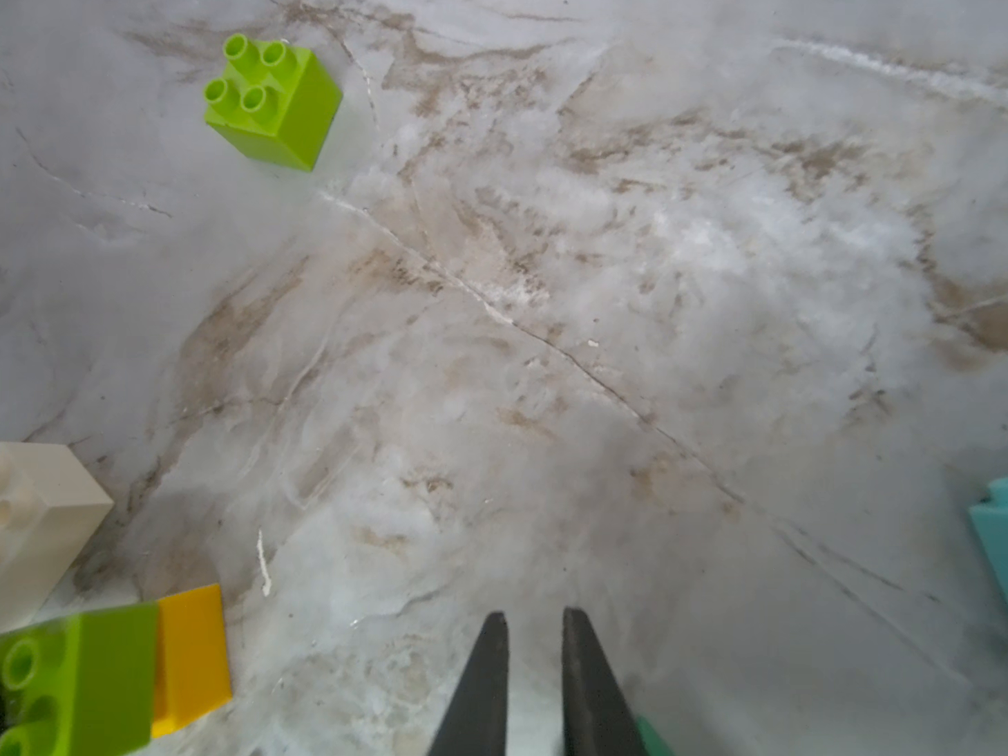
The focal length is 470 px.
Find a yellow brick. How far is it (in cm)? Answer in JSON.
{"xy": [194, 690], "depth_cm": 12.9}
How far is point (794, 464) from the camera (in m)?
0.123
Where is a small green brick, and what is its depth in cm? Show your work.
Location: (272, 102)
Edge pixels: (247, 155), (293, 46)
Size in the image = √((293 − 247)² + (155 − 46)²) = 118 px
Actual size ≈ 3.9 cm
Depth = focal length × actual size ÷ size in the image = 470 × 3.9 ÷ 118 = 15.5 cm
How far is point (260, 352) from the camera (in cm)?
15.9
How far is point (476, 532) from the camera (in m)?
0.135
